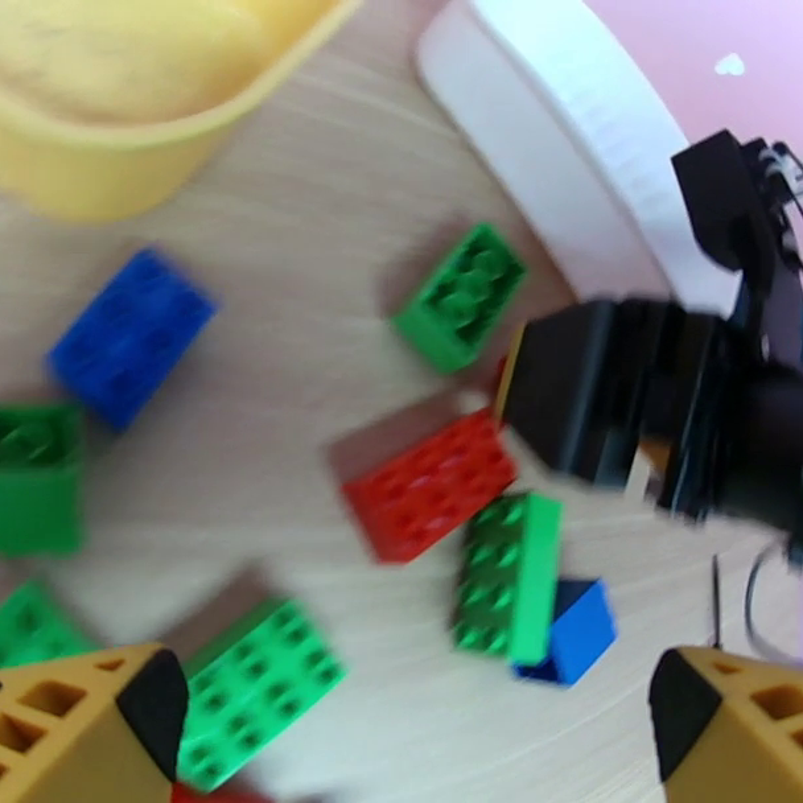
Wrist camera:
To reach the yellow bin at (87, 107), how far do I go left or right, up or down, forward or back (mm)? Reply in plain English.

For the jaws to reach the yellow bin, they need to travel 123 mm to the left, 115 mm up and 131 mm forward.

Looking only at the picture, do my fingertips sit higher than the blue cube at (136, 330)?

No.

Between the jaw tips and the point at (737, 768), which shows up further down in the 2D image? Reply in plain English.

In the 2D image, the point at (737, 768) appears further down.

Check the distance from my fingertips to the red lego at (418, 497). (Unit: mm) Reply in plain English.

The red lego at (418, 497) is located 99 mm from the end effector's fingertips.

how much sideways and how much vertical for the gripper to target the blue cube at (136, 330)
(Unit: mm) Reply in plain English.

The lateral and vertical move bringing the gripper in line with the blue cube at (136, 330) is 80 mm to the left and 40 mm up.

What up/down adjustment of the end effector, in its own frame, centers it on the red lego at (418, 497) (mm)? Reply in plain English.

The up/down move of the end effector in its own frame that lines it up with the red lego at (418, 497) is 27 mm down.

